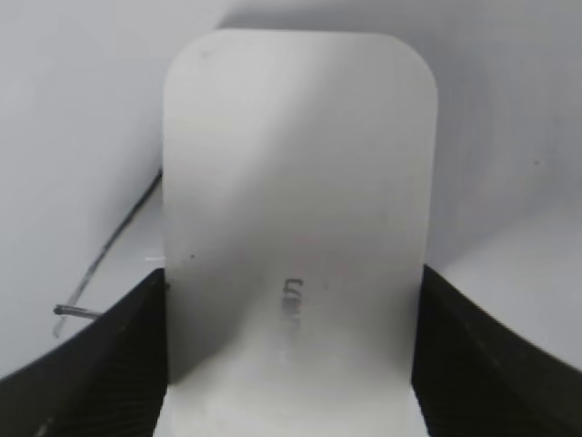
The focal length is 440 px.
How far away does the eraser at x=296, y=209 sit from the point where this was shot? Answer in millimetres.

101 millimeters

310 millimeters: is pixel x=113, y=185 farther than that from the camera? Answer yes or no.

no

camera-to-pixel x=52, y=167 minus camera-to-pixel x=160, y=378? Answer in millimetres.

33 millimeters

